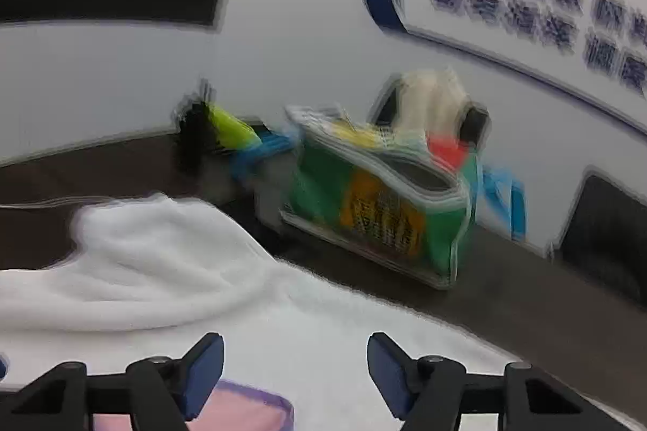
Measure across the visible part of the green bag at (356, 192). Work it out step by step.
Real span ≈ 27.5 cm
Edges: (294, 175), (471, 224)
Apparent span = √((471 − 294)² + (224 − 175)²) = 184 px
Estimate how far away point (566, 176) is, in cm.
191.1
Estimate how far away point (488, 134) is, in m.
2.10
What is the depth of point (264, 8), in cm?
240.0
